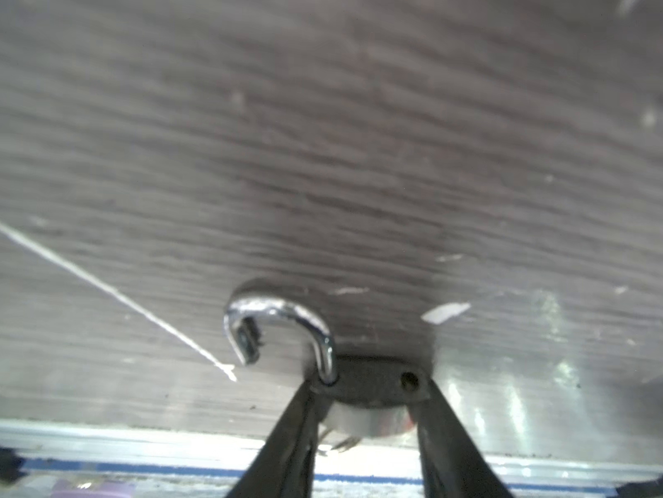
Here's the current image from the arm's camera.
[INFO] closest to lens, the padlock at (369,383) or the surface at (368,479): the padlock at (369,383)
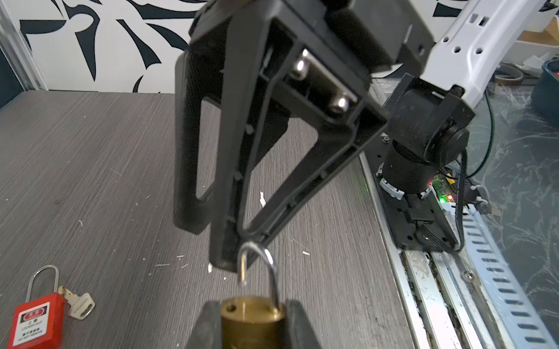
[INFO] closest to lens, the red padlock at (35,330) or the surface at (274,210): the surface at (274,210)
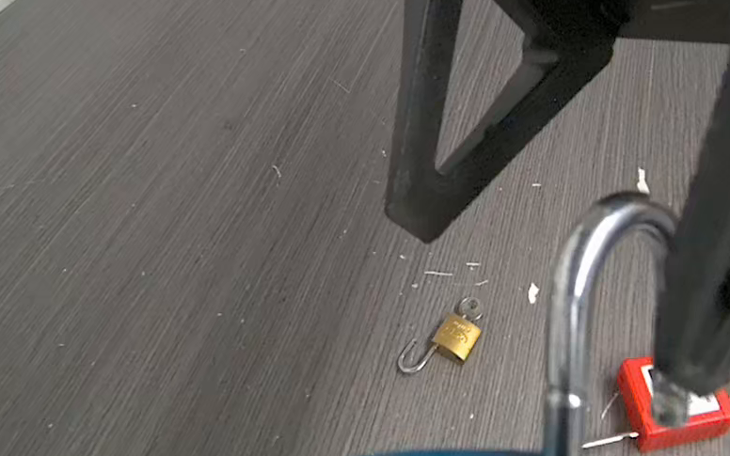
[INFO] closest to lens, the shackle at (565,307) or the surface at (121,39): the shackle at (565,307)
